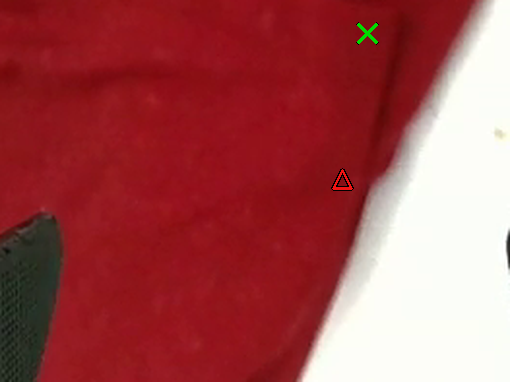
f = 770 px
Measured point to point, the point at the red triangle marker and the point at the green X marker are 2.0 in apart.
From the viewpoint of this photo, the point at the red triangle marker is 10.4 in away.
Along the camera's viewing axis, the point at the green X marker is 9.9 in out.
